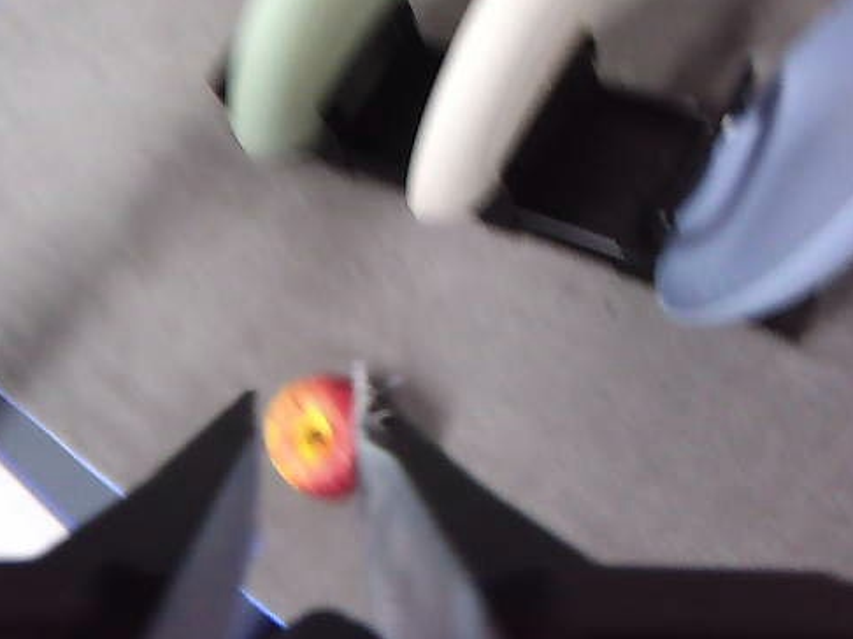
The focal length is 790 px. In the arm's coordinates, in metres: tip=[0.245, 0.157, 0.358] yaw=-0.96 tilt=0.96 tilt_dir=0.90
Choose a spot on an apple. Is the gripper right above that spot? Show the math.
Apple: at (311, 443)
Spot straight below the gripper: (557, 625)
Offset right in the picture ≈ -0.112 m
Offset up in the picture ≈ 0.089 m
Picture right, in the arm's axes = (cos(yaw), sin(yaw)) = (cos(-0.96), sin(-0.96)) = (0.574, -0.819)
Picture up, in the arm's axes = (-sin(yaw), cos(yaw)) = (0.819, 0.574)
Move = offset right × picture right + offset up × picture up = -0.112 × (0.574, -0.819) + 0.089 × (0.819, 0.574) = (0.009, 0.143) m
Target = tip + move = (0.245, 0.157) + (0.009, 0.143) = (0.254, 0.300) m
Distance to move = √(0.009² + 0.143²) = 0.143 m
Lined up (within 0.02 m)? 0.143 ≥ 0.02, so no
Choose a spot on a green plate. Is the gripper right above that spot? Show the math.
Green plate: at (316, 9)
Spot straight below the gripper: (557, 625)
Offset right in the picture ≈ -0.077 m
Offset up in the picture ≈ 0.330 m
Picture right, in the arm's axes = (cos(yaw), sin(yaw)) = (cos(-0.96), sin(-0.96)) = (0.574, -0.819)
Picture up, in the arm's axes = (-sin(yaw), cos(yaw)) = (0.819, 0.574)
Move = offset right × picture right + offset up × picture up = -0.077 × (0.574, -0.819) + 0.330 × (0.819, 0.574) = (0.226, 0.252) m
Target = tip + move = (0.245, 0.157) + (0.226, 0.252) = (0.471, 0.409) m
Distance to move = √(0.226² + 0.252²) = 0.338 m
Lined up (within 0.02 m)? 0.338 ≥ 0.02, so no
